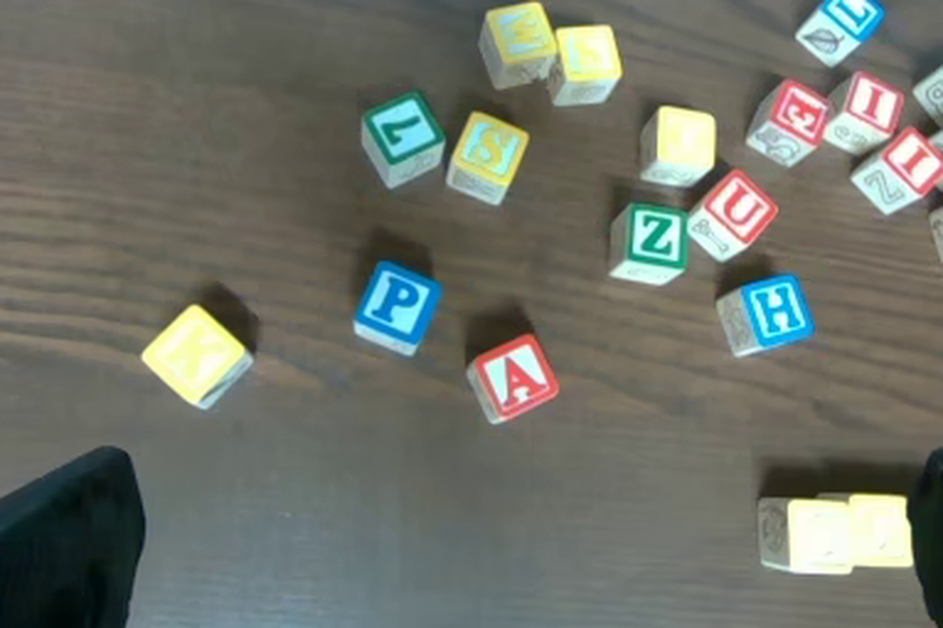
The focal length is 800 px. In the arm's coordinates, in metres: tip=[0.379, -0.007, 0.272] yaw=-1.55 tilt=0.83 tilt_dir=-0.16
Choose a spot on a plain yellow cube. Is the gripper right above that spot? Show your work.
Plain yellow cube: at (195, 353)
Where the gripper would land: (391, 503)
Error right in the image: about -0.085 m
Error up in the image: about 0.057 m
Image right, in the arm's axes = (cos(yaw), sin(yaw)) = (cos(-1.55), sin(-1.55)) = (0.021, -1.000)
Image up, in the arm's axes = (-sin(yaw), cos(yaw)) = (1.000, 0.021)
Move = error right * image right + error up * image up = -0.085 * (0.021, -1.000) + 0.057 * (1.000, 0.021) = (0.055, 0.086) m
New position = tip + move = (0.379, -0.007) + (0.055, 0.086) = (0.434, 0.079) m
Distance to move = sqrt(0.055^2 + 0.086^2) = 0.102 m
Lined up (within 0.02 m)? 0.102 >= 0.02, so no
